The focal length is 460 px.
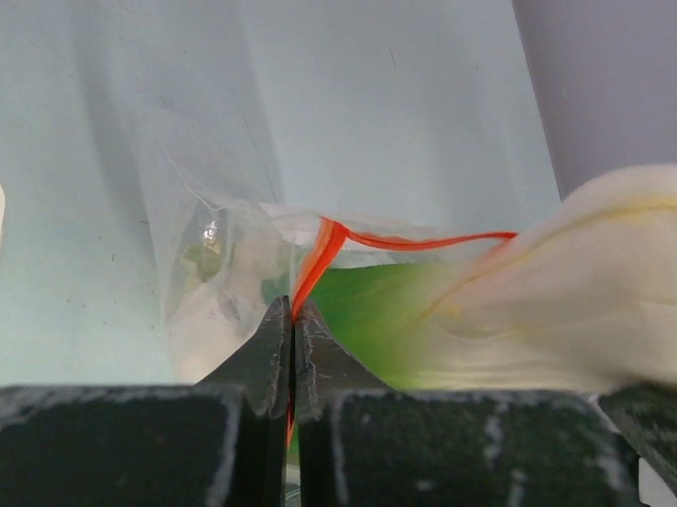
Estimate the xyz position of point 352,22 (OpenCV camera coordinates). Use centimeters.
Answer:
(1.5, -25.3, 50.0)

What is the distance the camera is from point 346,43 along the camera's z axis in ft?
1.610

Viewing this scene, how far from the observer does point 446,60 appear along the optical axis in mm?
571

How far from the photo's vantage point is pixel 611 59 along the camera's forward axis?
0.639m

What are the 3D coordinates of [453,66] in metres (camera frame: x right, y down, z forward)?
(0.141, -0.233, 0.576)

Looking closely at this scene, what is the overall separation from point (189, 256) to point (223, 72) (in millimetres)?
176

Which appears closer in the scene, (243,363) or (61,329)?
(243,363)

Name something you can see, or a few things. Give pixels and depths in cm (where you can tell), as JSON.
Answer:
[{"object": "red-orange zipper", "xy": [399, 241]}, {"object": "bag", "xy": [208, 275], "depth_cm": 36.4}]

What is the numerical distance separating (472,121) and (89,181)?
17.59 inches

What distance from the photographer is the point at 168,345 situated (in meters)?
0.353

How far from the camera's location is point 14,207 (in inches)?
12.11

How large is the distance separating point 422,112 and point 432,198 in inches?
4.01

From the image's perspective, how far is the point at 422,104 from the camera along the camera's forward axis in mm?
539

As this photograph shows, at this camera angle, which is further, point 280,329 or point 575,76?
point 575,76

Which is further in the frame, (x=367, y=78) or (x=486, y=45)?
(x=486, y=45)

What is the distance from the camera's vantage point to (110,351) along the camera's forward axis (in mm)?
330

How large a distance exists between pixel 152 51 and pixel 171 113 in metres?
0.056

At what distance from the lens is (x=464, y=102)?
1.896ft
